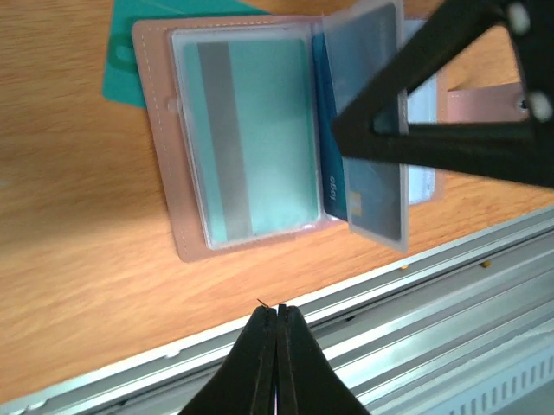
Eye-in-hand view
Which is closer: point (512, 386), point (235, 140)? Point (235, 140) is in front.
Which is closer: point (264, 17), point (15, 92)? Point (15, 92) is in front.
Which is closer: point (158, 331), point (74, 237)? Point (74, 237) is in front.
